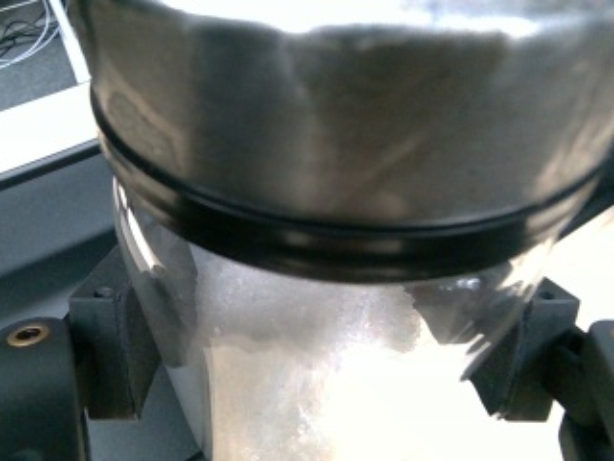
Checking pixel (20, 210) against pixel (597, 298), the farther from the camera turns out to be pixel (20, 210).
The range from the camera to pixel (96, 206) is 23 cm.
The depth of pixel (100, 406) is 7 cm.
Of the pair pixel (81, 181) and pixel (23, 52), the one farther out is pixel (23, 52).
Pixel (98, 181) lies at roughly 25 cm from the camera.
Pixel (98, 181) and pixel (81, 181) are 1 cm apart.
